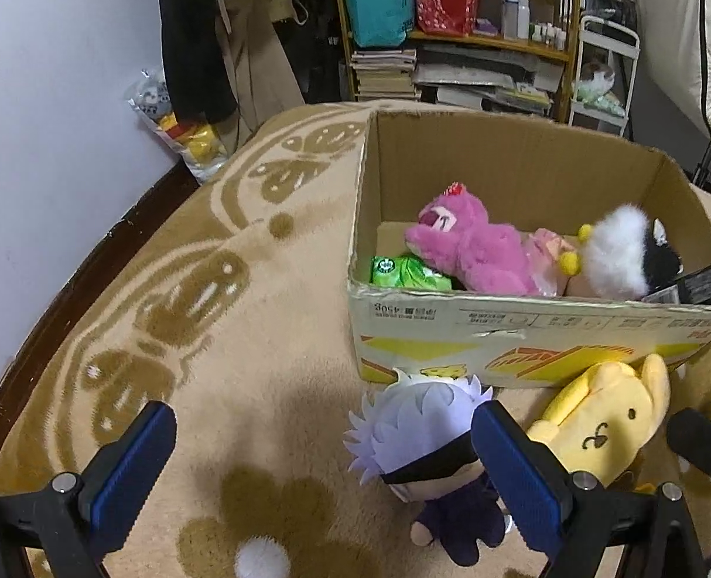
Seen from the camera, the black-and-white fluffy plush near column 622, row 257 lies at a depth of 0.165 m.
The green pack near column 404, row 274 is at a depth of 0.233 m.
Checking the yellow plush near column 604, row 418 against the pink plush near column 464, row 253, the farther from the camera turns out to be the pink plush.
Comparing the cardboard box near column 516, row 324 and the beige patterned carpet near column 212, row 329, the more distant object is the beige patterned carpet.
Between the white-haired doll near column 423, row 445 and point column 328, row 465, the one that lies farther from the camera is point column 328, row 465.
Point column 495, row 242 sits 0.199 m from the camera.
